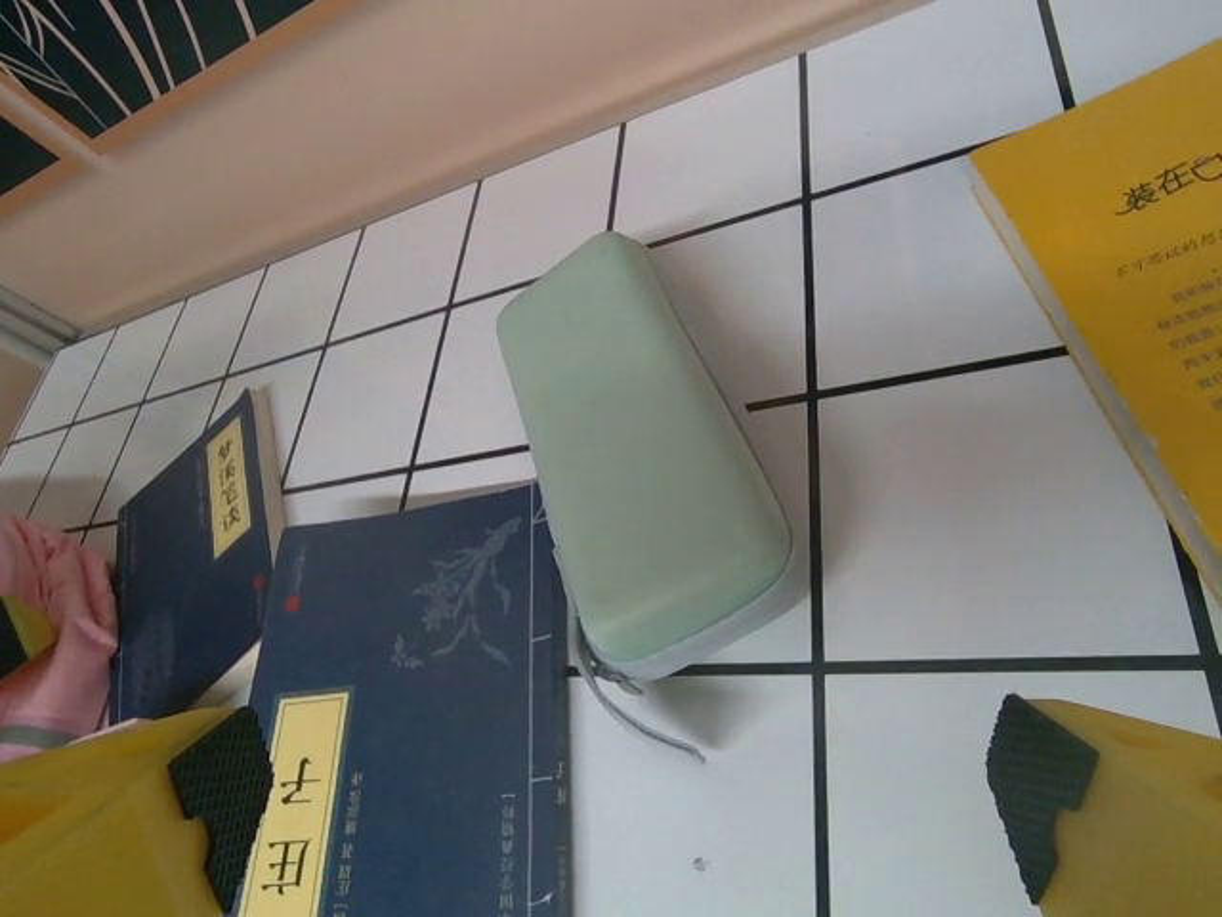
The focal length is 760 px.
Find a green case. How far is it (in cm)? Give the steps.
Location: (640, 459)
Edge pixels: (549, 521), (764, 470)
Apparent size = √((764 − 549)² + (521 − 470)²) = 221 px
Actual size ≈ 7.5 cm
Distance = focal length × actual size / apparent size = 760 × 7.5 / 221 = 25.8 cm
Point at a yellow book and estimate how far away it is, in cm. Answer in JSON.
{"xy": [1127, 287], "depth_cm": 22.6}
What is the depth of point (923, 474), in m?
0.246
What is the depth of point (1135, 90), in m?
0.255
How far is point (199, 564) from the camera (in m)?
0.416
